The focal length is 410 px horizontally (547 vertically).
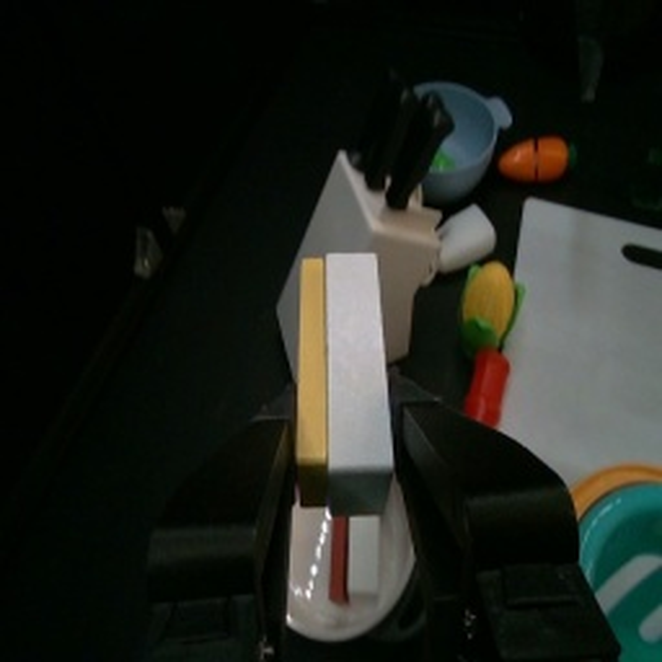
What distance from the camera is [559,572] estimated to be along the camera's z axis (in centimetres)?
7.1

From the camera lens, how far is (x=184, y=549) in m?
0.070

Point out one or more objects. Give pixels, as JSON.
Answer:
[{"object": "pot", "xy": [316, 603]}, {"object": "egg sushi", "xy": [345, 376]}]

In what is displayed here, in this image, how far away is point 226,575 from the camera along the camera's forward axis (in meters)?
0.069
